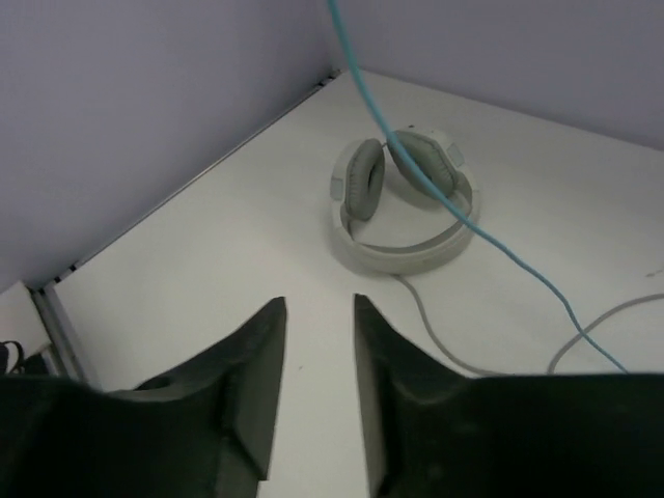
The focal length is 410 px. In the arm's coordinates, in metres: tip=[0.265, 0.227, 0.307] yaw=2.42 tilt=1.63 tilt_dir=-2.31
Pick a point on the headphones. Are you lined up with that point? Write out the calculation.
Headphones: at (356, 186)
Spot straight below the gripper: (409, 495)
Gap right in the image ≈ -0.012 m
Gap up in the image ≈ 0.317 m
Image right, in the arm's axes = (cos(yaw), sin(yaw)) = (cos(2.42), sin(2.42)) = (-0.751, 0.661)
Image up, in the arm's axes = (-sin(yaw), cos(yaw)) = (-0.661, -0.751)
Move = gap right × image right + gap up × image up = -0.012 × (-0.751, 0.661) + 0.317 × (-0.661, -0.751) = (-0.201, -0.246) m
New position = tip + move = (0.265, 0.227) + (-0.201, -0.246) = (0.064, -0.019) m
Length of the move = √((-0.201)² + (-0.246)²) = 0.318 m
Lined up (within 0.02 m)? 0.318 ≥ 0.02, so no
